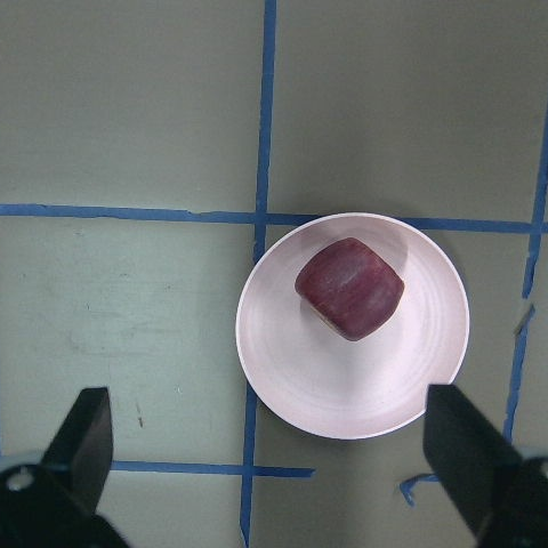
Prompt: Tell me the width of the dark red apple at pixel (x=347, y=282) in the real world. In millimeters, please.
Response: The dark red apple at pixel (x=347, y=282): about 73 millimeters.

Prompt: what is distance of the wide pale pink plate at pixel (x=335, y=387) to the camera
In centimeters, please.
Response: About 48.8 centimeters.

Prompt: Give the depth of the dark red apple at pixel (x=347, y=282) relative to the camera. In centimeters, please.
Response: The dark red apple at pixel (x=347, y=282) sits about 40.1 centimeters away.

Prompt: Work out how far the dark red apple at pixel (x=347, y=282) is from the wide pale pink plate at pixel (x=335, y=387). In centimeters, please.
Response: Around 13.1 centimeters, point to point.

